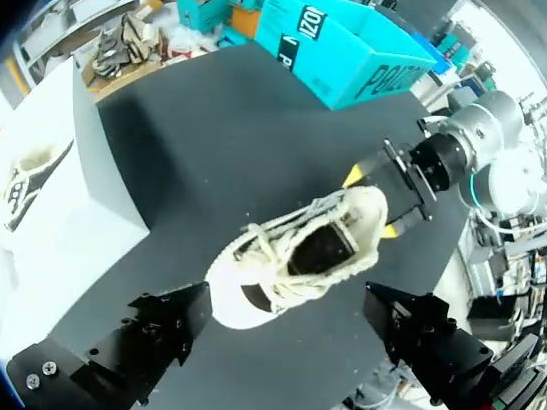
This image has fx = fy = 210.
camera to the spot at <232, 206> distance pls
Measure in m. Its depth is about 0.275 meters.
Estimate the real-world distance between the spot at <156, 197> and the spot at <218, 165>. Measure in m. Approximately 0.097 meters.
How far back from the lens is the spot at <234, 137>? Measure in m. 0.306 meters.
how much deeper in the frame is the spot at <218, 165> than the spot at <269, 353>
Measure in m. It's 0.059 meters farther away.
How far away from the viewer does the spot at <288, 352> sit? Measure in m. About 0.233 meters from the camera.
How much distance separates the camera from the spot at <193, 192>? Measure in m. The camera is 0.266 meters from the spot at <193, 192>.
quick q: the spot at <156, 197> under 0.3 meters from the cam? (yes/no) Yes
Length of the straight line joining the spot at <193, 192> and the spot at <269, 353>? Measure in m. Around 0.235 meters, point to point.
